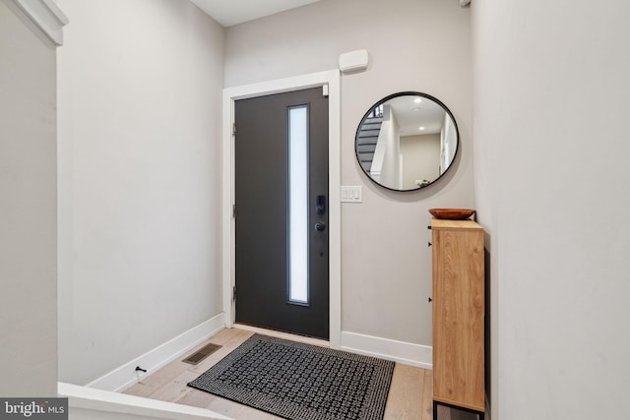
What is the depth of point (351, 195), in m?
2.234
